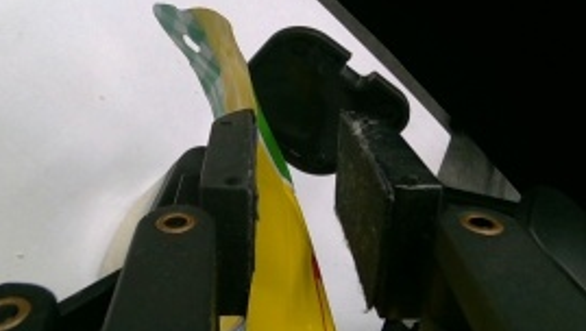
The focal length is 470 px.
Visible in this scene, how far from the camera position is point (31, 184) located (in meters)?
0.256

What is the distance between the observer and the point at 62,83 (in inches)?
11.29

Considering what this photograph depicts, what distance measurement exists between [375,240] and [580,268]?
396mm

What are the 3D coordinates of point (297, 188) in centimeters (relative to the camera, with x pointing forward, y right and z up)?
(36.7, 0.3, -1.7)

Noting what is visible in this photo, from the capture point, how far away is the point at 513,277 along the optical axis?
64 millimetres

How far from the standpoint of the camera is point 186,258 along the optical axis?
0.213 feet

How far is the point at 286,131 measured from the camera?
232 mm

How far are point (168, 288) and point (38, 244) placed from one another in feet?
0.744

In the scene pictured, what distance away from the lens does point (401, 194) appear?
0.259 feet

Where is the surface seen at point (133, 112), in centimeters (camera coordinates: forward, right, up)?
(30.9, -10.7, 3.6)

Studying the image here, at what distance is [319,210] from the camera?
1.218 ft

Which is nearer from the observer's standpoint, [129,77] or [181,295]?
[181,295]

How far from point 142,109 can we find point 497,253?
0.925 ft

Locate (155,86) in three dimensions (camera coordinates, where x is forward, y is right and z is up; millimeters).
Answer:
(326, -97, 56)

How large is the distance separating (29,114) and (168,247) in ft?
0.817

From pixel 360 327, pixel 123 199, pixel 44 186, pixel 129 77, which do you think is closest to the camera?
pixel 44 186

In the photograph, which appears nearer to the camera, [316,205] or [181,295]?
[181,295]

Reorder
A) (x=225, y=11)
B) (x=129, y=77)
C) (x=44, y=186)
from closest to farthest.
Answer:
(x=44, y=186), (x=129, y=77), (x=225, y=11)

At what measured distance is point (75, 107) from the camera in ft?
0.939

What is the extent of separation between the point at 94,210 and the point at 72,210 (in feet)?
0.041

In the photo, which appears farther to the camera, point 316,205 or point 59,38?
point 316,205

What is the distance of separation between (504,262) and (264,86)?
0.519 ft

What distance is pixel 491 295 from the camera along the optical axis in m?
0.061
